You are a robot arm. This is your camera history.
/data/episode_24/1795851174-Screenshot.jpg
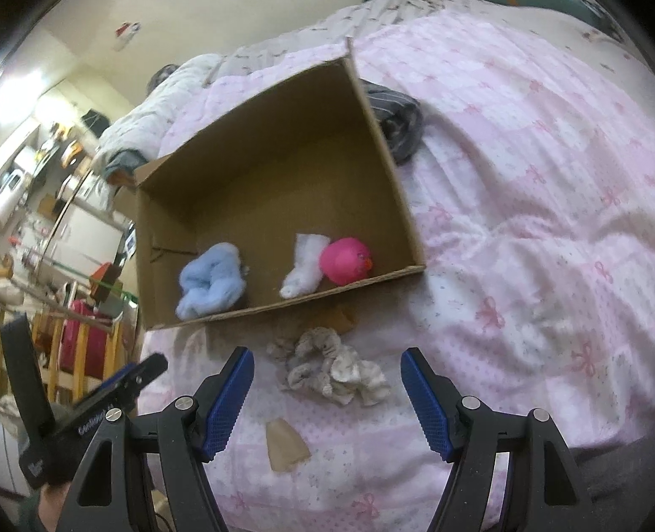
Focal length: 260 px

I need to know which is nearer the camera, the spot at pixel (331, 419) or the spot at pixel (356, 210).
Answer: spot at pixel (331, 419)
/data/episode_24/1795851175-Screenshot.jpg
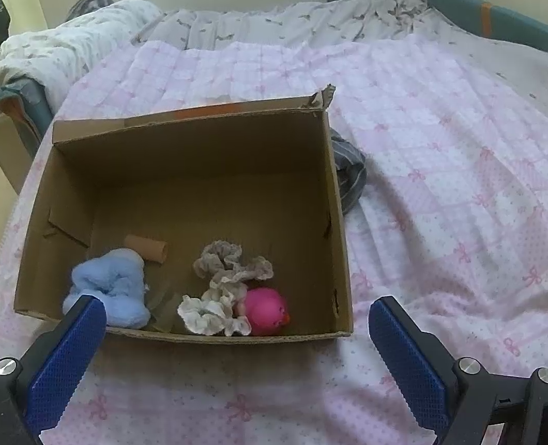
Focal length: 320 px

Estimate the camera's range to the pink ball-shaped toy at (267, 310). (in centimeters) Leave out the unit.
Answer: 26.0
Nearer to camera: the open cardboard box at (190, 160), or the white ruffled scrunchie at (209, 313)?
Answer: white ruffled scrunchie
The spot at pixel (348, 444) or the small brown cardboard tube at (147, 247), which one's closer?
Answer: spot at pixel (348, 444)
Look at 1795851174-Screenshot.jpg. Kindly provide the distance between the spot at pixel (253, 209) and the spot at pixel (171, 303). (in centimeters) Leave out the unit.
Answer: 15.3
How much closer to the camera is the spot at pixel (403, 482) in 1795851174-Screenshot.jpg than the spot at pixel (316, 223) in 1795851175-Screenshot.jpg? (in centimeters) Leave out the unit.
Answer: 19.0
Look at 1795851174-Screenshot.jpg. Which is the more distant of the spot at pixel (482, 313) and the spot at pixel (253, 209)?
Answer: spot at pixel (253, 209)
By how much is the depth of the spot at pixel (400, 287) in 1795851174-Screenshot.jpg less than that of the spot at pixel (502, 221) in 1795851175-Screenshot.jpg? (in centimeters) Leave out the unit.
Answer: 9.9
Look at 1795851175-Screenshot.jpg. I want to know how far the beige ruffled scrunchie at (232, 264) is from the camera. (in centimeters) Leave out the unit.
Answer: 30.6
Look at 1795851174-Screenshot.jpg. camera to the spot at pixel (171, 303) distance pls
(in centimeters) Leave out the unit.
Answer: 27.1
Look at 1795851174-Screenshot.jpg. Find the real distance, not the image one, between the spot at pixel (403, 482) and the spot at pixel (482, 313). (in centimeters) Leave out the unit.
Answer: 13.9
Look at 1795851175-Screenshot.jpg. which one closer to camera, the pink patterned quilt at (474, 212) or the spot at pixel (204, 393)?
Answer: spot at pixel (204, 393)
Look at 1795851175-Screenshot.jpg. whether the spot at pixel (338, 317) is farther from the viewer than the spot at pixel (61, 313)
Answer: Nope
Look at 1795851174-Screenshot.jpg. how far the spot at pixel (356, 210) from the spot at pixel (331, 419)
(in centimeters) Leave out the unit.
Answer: 19.5
